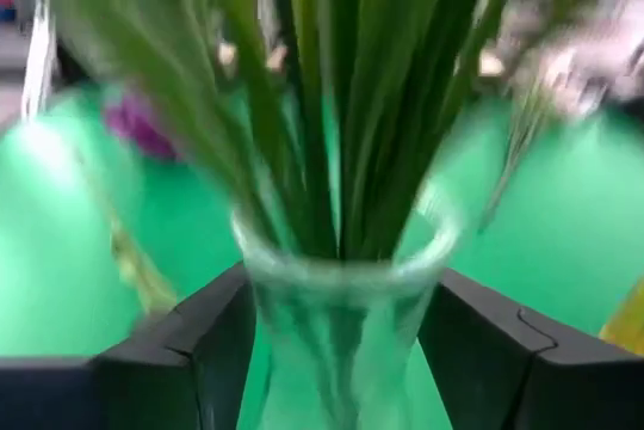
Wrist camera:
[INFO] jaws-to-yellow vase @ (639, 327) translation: Right 15.3 centimeters, down 5.8 centimeters, forward 5.3 centimeters.
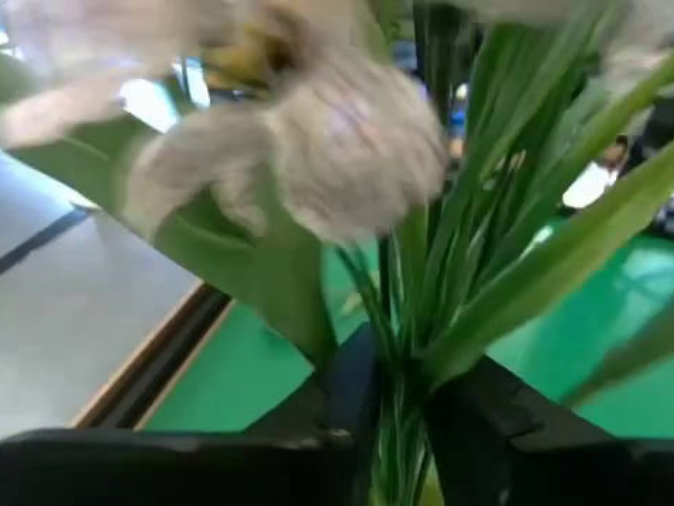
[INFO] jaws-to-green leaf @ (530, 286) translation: Right 2.1 centimeters, up 2.2 centimeters, back 2.0 centimeters.
